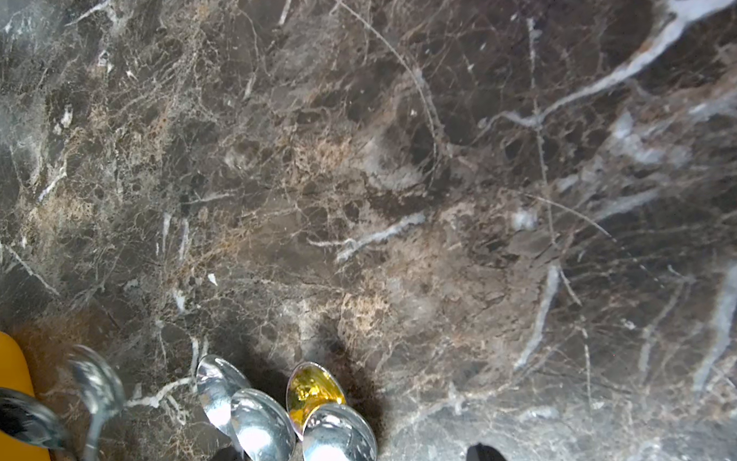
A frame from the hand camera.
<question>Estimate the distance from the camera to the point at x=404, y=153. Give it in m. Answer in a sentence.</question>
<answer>From the lens, the point at x=404, y=153 is about 0.168 m away.</answer>
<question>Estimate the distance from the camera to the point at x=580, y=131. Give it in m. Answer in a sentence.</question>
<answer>Relative to the camera, the point at x=580, y=131 sits at a depth of 0.143 m.</answer>
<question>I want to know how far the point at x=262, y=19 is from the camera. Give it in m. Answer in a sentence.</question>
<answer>In camera coordinates, the point at x=262, y=19 has a depth of 0.199 m.</answer>
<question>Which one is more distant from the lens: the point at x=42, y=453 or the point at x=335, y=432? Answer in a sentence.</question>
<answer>Between the point at x=42, y=453 and the point at x=335, y=432, the greater distance from the camera belongs to the point at x=42, y=453.</answer>
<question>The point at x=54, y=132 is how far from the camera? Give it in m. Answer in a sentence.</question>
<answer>The range from the camera to the point at x=54, y=132 is 0.273 m.</answer>
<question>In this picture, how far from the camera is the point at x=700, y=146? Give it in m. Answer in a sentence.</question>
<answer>The picture puts the point at x=700, y=146 at a depth of 0.130 m.</answer>
